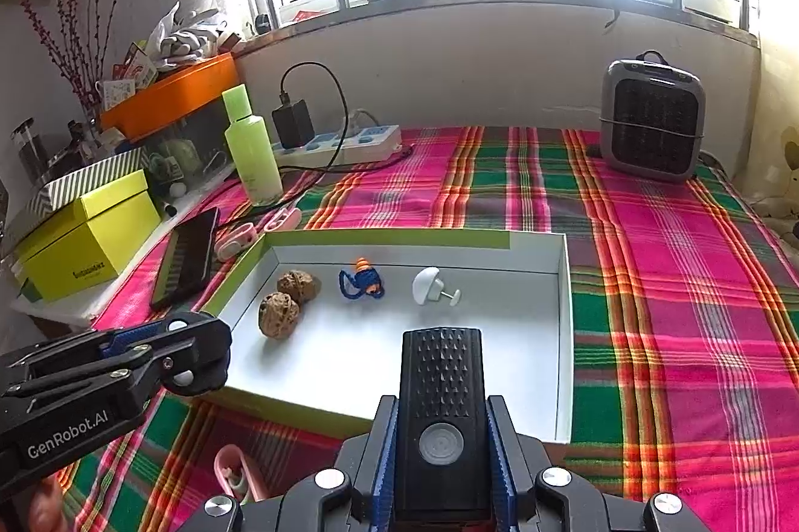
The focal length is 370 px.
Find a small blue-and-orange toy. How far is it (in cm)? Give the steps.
Position in the image: (368, 283)
Edge pixels: (360, 257), (362, 295)
Span in the image = √((362 − 360)² + (295 − 257)²) = 38 px
Real span ≈ 2.7 cm
Distance = focal length × real span / span in the image = 370 × 2.7 / 38 = 26.3 cm
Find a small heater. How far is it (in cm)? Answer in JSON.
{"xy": [653, 104], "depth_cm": 29.1}
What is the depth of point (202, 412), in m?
0.212
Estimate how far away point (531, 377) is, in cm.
20.4
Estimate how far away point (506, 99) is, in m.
0.528
